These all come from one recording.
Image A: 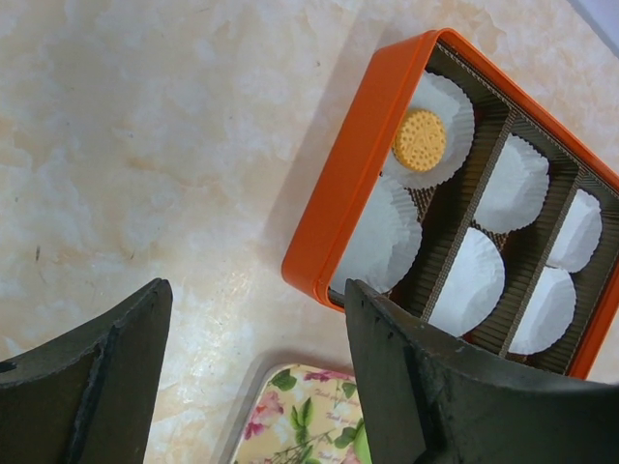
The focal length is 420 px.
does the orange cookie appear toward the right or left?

Right.

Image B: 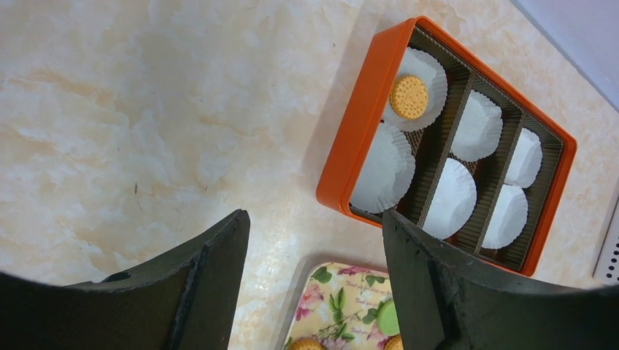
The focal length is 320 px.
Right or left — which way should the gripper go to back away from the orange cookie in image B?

Left.

